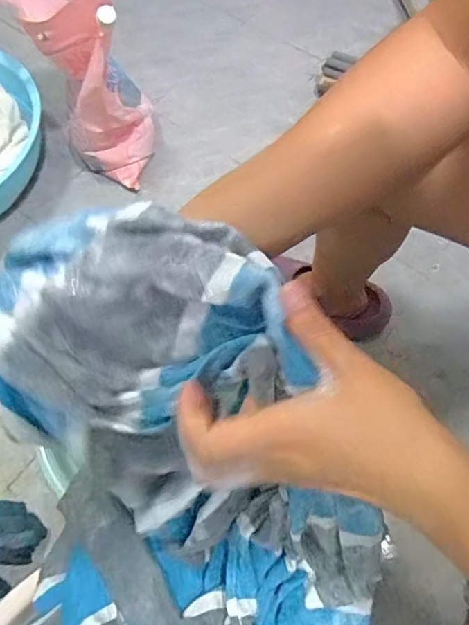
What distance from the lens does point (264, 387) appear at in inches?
10.76

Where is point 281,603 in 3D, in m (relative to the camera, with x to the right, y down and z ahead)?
(0.040, 0.225, 0.440)

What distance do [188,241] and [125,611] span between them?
1.173ft

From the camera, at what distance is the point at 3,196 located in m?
0.859

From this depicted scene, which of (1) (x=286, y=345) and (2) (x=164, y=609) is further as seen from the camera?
(2) (x=164, y=609)

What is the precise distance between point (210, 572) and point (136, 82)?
0.861 meters

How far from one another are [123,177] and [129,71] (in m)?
0.260

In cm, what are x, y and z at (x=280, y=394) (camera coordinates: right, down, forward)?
(2.6, 4.0, 27.6)

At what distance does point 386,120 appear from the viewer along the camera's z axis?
298mm

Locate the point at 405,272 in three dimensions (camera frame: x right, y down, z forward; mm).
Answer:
(275, -70, 804)

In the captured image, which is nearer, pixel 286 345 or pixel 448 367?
pixel 286 345

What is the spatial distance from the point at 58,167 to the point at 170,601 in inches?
28.99

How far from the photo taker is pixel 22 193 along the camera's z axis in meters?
0.920

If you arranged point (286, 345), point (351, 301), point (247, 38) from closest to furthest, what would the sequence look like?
point (286, 345) < point (351, 301) < point (247, 38)

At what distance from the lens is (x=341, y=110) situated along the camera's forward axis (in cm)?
30.3

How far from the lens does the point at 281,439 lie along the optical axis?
0.798 feet

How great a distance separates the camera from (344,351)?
0.816ft

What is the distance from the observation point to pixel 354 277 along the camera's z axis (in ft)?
2.467

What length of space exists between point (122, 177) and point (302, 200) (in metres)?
0.656

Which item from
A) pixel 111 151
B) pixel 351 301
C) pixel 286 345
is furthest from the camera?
pixel 111 151

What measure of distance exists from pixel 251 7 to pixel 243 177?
3.172ft

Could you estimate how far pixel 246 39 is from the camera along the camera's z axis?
103.6 cm
